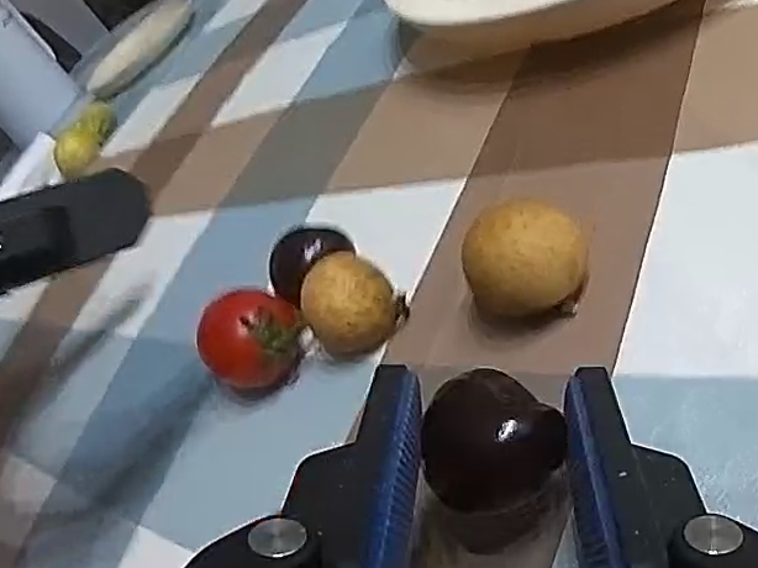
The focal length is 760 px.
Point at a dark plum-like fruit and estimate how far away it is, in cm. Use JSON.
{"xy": [309, 259], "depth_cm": 21.5}
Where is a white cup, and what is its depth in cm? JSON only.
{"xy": [10, 72], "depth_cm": 103.0}
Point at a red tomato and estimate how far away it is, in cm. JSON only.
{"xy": [247, 337], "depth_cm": 20.3}
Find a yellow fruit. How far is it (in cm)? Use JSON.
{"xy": [84, 136], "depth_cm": 75.3}
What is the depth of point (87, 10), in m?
2.864
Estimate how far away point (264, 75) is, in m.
0.396
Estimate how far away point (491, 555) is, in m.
0.143
